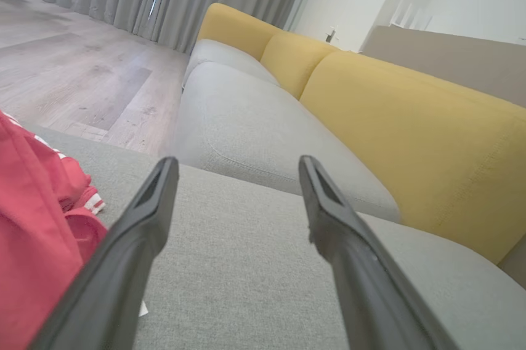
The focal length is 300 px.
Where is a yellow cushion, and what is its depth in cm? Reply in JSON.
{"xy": [467, 157], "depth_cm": 70.7}
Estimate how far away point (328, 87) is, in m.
1.46
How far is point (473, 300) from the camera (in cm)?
40.0
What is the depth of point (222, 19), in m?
2.67
